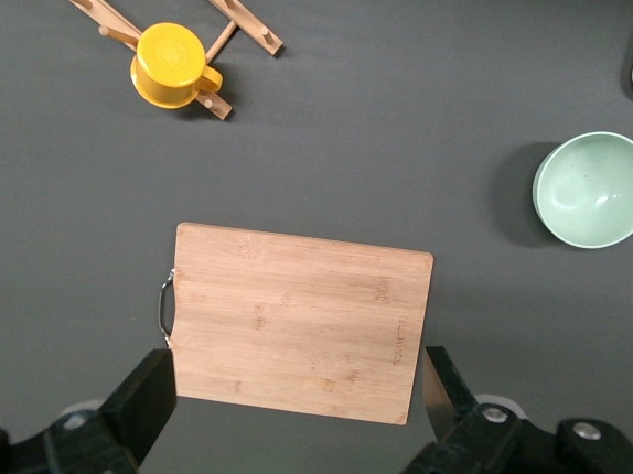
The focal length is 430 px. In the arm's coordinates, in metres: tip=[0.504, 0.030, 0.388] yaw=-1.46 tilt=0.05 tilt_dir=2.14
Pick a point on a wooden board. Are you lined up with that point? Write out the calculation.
Wooden board: pixel (293, 324)
Where the gripper would land: (332, 229)
Offset right in the picture ~ -0.053 m
Offset up in the picture ~ -0.125 m
Picture right, in the arm's axes = (cos(yaw), sin(yaw)) = (cos(-1.46), sin(-1.46)) = (0.111, -0.994)
Picture up, in the arm's axes = (-sin(yaw), cos(yaw)) = (0.994, 0.111)
Move = offset right * picture right + offset up * picture up = -0.053 * (0.111, -0.994) + (-0.125) * (0.994, 0.111) = (-0.130, 0.039) m
Target = tip + move = (0.504, 0.030) + (-0.130, 0.039) = (0.374, 0.069) m
Distance to move = sqrt((-0.130)**2 + 0.039**2) = 0.136 m
Lined up (within 0.02 m)? 0.136 >= 0.02, so no
